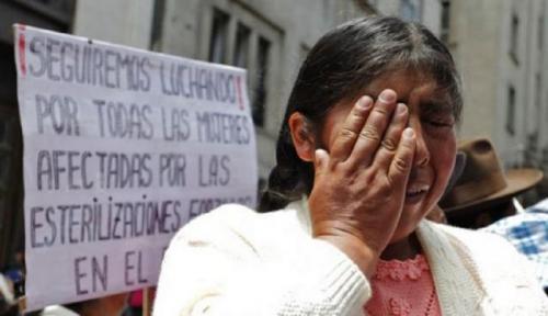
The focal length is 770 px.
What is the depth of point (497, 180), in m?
2.90
